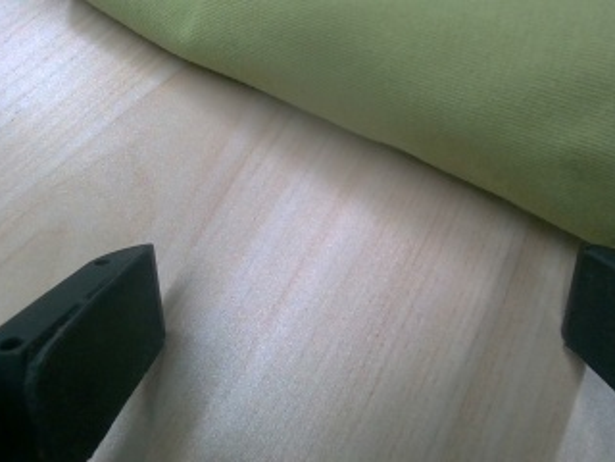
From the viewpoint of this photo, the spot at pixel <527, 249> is 104 mm away.
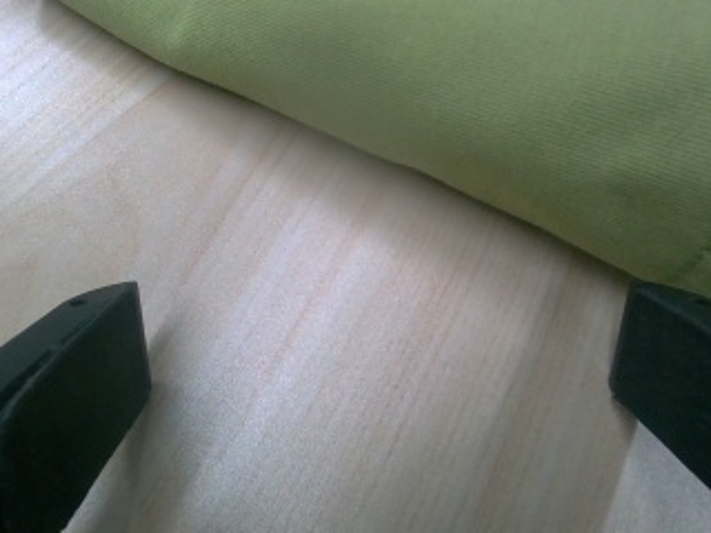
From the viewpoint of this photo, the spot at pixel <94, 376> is 69 mm away.
